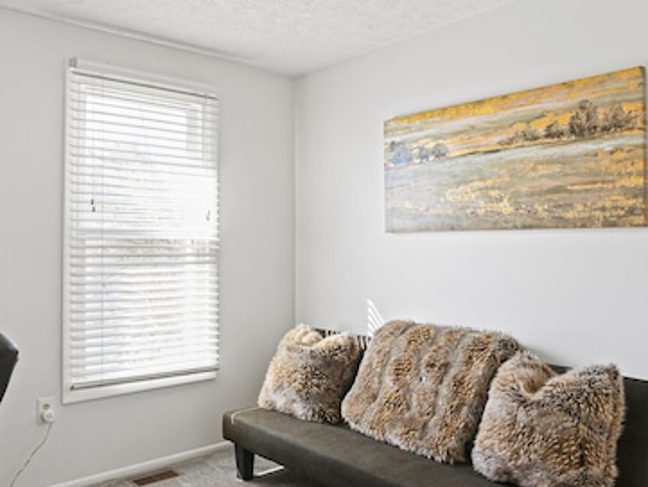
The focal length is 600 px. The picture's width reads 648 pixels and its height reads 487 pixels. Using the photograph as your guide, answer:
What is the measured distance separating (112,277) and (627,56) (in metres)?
2.67

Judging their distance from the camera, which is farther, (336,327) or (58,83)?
(336,327)

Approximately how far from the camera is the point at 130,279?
3.25 m

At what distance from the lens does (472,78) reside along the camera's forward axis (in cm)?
331

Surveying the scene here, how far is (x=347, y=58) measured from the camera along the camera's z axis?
12.8ft

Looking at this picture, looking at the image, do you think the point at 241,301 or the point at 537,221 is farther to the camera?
the point at 241,301

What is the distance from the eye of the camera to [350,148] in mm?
3884

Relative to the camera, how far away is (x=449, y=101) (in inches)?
134

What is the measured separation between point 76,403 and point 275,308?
151 centimetres

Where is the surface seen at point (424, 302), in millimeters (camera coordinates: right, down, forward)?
(545, 337, 3484)

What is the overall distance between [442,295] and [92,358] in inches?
76.7

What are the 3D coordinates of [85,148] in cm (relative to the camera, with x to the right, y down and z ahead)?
(-129, -52, 307)

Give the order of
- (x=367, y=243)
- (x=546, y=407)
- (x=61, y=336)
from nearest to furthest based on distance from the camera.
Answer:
(x=546, y=407) < (x=61, y=336) < (x=367, y=243)

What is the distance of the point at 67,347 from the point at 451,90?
249cm

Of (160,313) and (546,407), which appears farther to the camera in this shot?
(160,313)

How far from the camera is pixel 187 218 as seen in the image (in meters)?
3.54

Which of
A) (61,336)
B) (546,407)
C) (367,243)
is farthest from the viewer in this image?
(367,243)

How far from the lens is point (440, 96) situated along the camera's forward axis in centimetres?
344

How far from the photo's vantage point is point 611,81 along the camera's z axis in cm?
283

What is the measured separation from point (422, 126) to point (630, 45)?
3.34 feet

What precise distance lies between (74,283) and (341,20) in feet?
6.56

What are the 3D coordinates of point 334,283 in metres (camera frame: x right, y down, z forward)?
(0.05, 0.26, 3.96)

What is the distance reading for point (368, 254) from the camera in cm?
376
